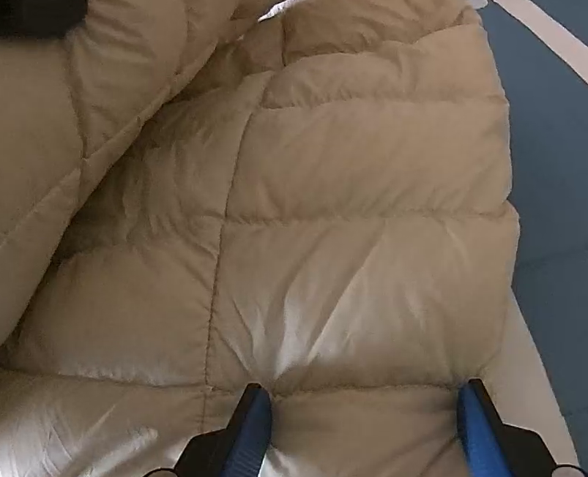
[INFO] camera depth of pixel [369, 437]: 10.3 centimetres
[INFO] pixel [217, 231] z distance from camera: 12.8 centimetres
[INFO] closest to lens, pixel [577, 366] or pixel [75, 82]: pixel [75, 82]
[INFO] pixel [272, 300] observed depth: 11.8 centimetres
[INFO] pixel [499, 395] camera depth: 13.4 centimetres
[INFO] pixel [77, 39] camera distance: 9.6 centimetres
[INFO] pixel [75, 82] → pixel [577, 366] length: 17.6 centimetres
